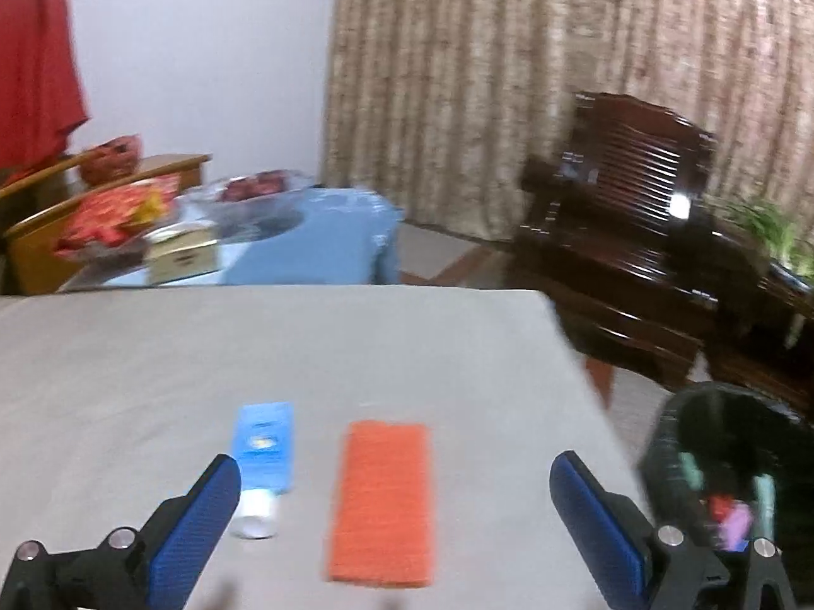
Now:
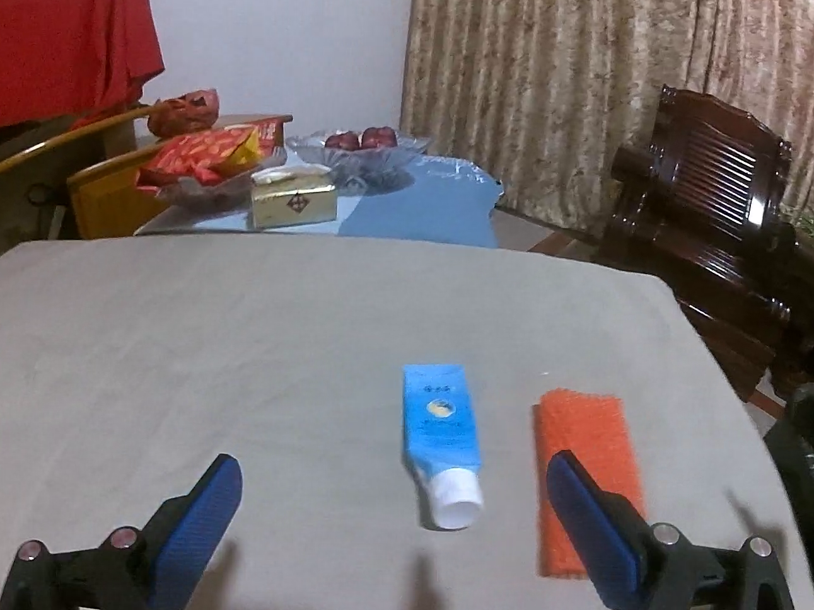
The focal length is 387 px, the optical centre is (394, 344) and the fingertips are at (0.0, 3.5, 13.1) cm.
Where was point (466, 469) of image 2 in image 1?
[265, 490]
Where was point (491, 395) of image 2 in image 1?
[317, 426]
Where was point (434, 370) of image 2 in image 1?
[267, 408]
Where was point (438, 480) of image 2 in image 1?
[239, 499]
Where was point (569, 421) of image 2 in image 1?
[369, 449]
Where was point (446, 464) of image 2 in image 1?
[253, 487]
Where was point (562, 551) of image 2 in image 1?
[346, 561]
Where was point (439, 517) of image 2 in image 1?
[240, 529]
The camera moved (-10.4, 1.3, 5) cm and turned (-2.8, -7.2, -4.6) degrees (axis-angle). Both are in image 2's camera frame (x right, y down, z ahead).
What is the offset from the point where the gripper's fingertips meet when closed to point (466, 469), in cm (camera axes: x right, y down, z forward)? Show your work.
Match in image 1: (265, 490)
Lens distortion: too large to triangulate
Depth by eye ≈ 20.3 cm
Right of the camera ≈ 4.0 cm
Down from the camera ≈ 6.8 cm
From the fingertips = (right, down, depth) - fingertips = (4.0, 6.8, 20.3) - (0.0, 3.5, 13.1) = (4.0, 3.3, 7.2) cm
If I closed now, would that point be between the fingertips? no
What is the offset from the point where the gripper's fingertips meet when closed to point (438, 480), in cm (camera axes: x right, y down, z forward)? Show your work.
Match in image 1: (239, 499)
Lens distortion: too large to triangulate
Depth by eye ≈ 19.7 cm
Right of the camera ≈ 2.3 cm
Down from the camera ≈ 7.2 cm
From the fingertips = (right, down, depth) - fingertips = (2.3, 7.2, 19.7) - (0.0, 3.5, 13.1) = (2.3, 3.7, 6.6) cm
If I closed now, would that point be between the fingertips? no
